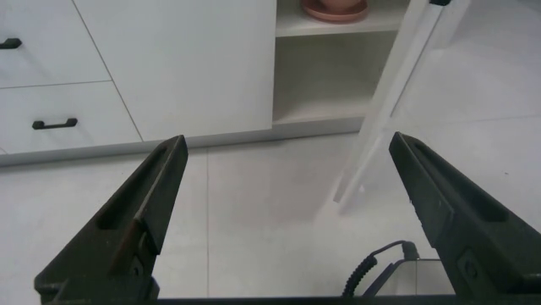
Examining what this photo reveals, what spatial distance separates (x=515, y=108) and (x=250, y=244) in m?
1.221

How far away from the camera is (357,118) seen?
95.6 cm

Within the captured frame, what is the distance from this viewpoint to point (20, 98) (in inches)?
25.49

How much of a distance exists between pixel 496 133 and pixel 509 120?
119mm

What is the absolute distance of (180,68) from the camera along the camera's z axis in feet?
2.125

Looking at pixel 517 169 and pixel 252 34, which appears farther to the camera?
pixel 517 169

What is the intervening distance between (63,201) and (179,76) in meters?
0.527

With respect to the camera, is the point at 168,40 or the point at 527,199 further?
the point at 527,199

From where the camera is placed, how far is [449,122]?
41.95 inches

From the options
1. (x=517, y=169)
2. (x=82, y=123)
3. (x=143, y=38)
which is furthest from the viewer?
(x=517, y=169)

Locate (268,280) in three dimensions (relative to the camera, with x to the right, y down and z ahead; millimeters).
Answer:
(-4, 307, 681)

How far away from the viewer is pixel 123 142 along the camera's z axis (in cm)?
80.6

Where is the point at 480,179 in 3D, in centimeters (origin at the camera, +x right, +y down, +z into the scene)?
(68.7, 7.4, 89.1)

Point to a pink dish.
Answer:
(336,10)

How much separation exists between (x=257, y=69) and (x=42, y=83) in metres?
0.494

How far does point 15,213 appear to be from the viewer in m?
0.782

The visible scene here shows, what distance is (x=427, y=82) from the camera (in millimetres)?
1222

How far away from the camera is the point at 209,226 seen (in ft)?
2.514
